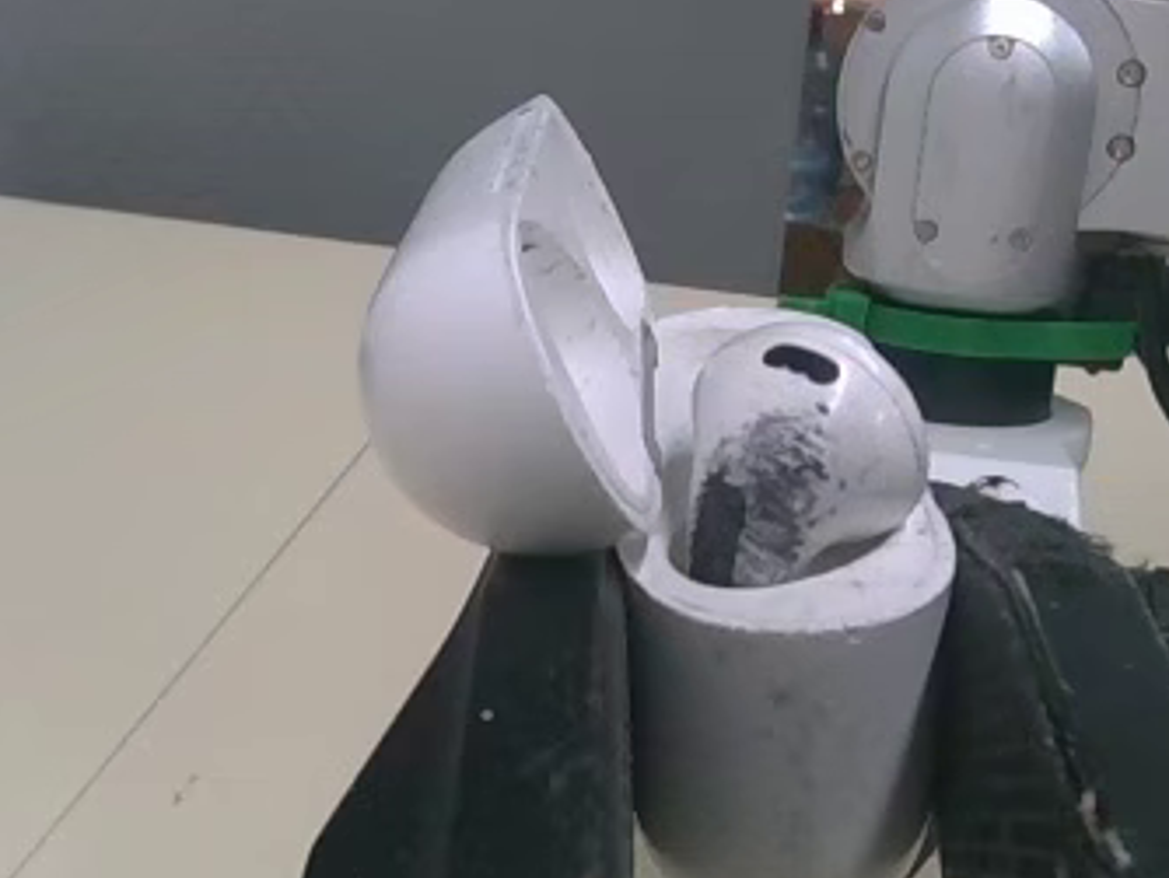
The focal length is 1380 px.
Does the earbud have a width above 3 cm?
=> no
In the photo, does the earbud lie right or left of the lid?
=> right
